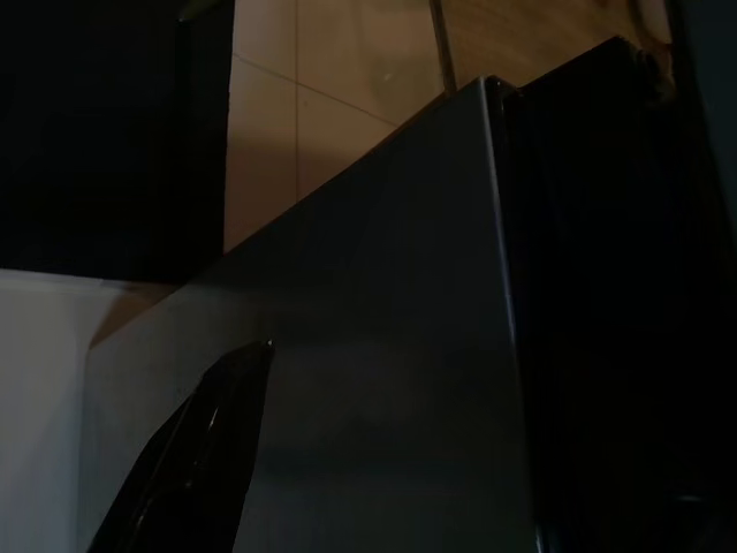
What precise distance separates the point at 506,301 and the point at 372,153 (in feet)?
0.236

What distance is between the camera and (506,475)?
0.103 metres

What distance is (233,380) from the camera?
0.283ft

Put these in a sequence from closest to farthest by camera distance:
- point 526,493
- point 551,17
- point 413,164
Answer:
1. point 526,493
2. point 413,164
3. point 551,17

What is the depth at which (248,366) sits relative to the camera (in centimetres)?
9.3

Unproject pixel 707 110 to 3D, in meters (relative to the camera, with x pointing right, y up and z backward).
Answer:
(0.078, 0.037, -0.107)

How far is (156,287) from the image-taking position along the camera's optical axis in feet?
2.996

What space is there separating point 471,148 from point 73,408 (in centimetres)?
85.9

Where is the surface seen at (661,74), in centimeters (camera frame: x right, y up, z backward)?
(7.6, 5.1, -12.1)

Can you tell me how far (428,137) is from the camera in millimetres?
165

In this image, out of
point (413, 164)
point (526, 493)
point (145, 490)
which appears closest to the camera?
point (145, 490)

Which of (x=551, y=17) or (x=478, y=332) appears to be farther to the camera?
(x=551, y=17)

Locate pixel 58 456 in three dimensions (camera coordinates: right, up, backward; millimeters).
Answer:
(-495, -298, -742)

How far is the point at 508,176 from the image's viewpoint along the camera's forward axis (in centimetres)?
13.6

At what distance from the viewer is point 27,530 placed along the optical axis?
2.282 ft

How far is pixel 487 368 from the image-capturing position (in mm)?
112

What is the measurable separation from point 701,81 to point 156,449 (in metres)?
0.137

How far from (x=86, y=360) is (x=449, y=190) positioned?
866 millimetres

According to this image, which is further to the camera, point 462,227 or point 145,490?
point 462,227

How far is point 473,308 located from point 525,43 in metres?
0.479

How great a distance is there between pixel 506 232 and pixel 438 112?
7.0cm

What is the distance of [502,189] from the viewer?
129 mm
